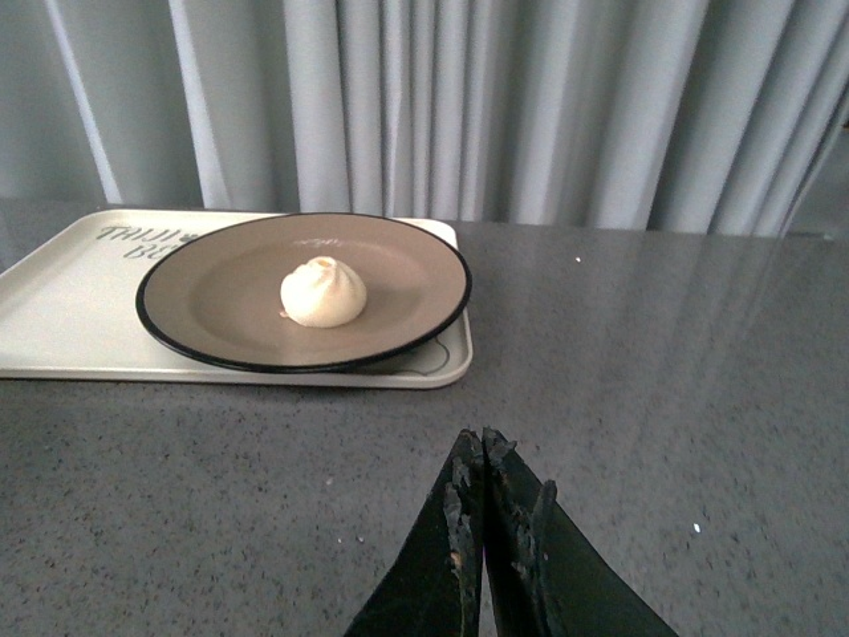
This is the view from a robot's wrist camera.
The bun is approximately 2.2 inches in width.
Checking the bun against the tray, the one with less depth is the bun.
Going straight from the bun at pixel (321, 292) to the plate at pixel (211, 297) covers 3.5 inches.
